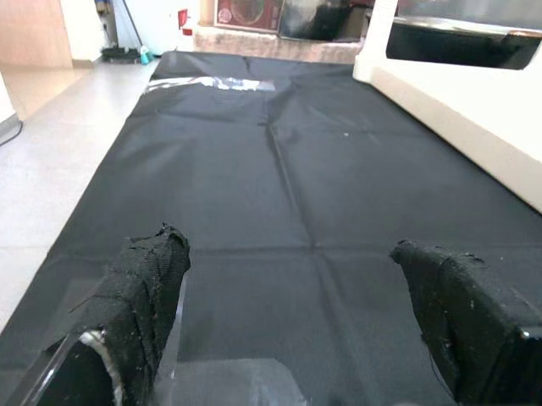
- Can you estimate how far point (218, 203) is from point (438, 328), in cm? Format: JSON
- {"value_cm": 18.8}
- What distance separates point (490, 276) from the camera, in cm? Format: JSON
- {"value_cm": 7.3}
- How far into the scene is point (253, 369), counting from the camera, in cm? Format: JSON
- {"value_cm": 14.9}
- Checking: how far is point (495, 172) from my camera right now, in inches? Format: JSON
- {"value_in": 12.9}
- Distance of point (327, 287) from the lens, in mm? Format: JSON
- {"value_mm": 192}
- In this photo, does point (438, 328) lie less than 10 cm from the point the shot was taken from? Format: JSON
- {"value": true}
